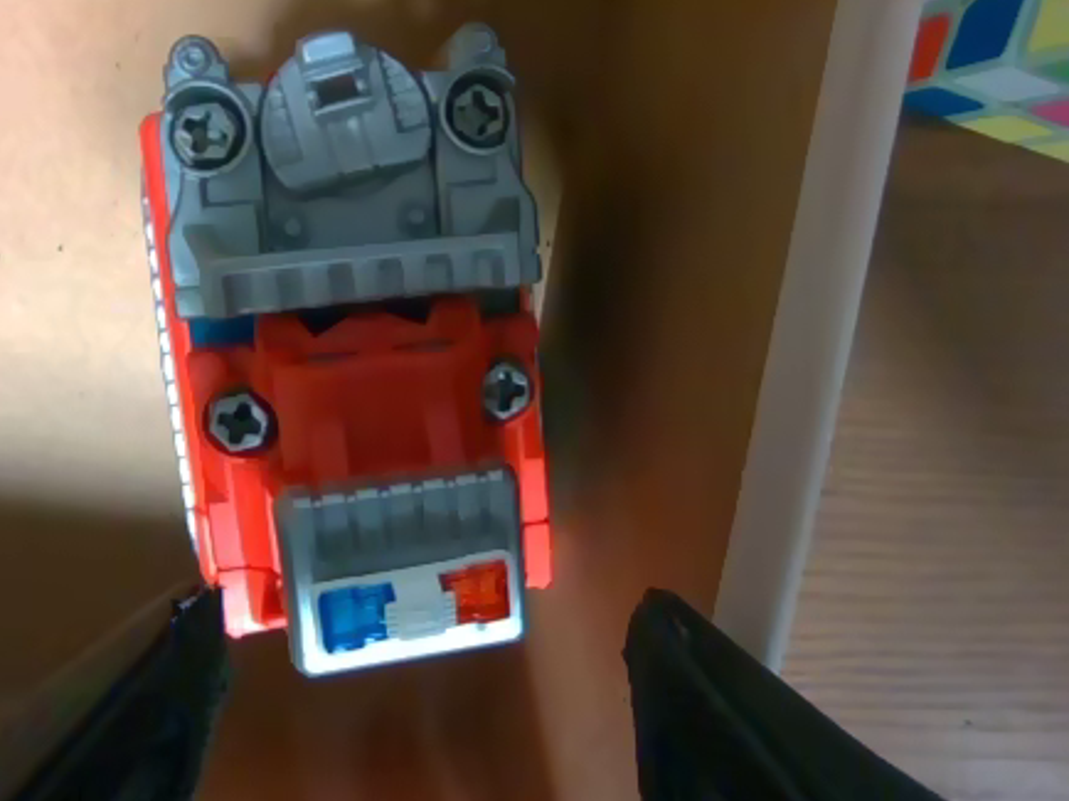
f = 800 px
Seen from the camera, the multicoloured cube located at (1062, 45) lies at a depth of 14.5 cm.
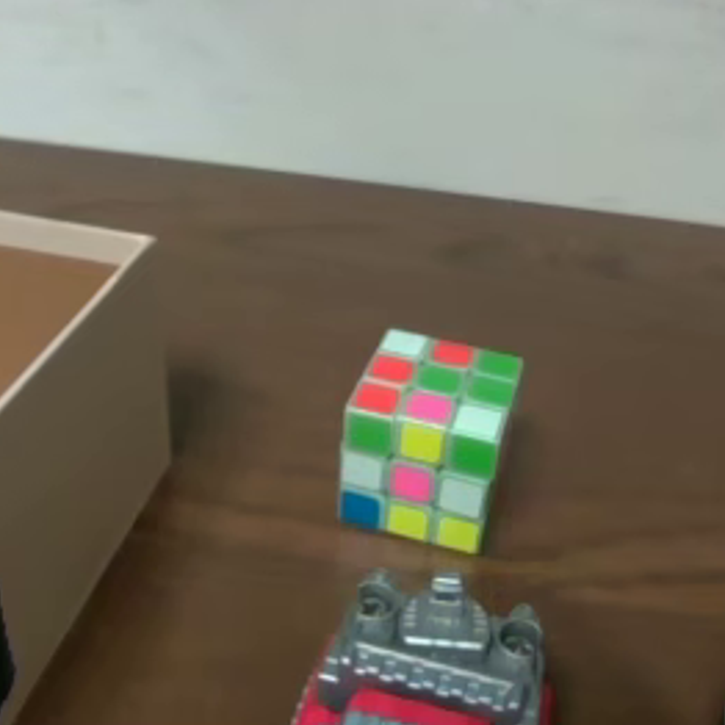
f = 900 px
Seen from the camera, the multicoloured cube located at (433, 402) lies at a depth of 31.9 cm.
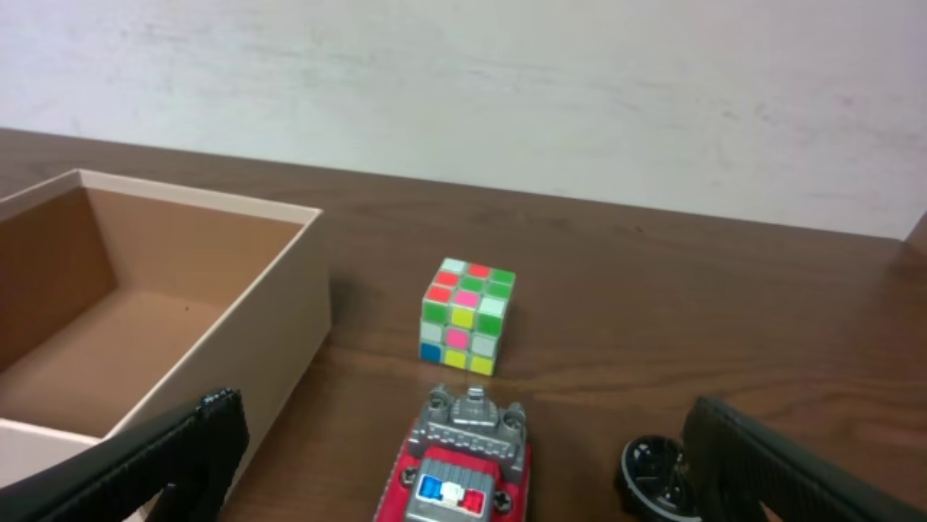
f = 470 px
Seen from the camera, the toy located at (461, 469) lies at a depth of 18.2 cm.
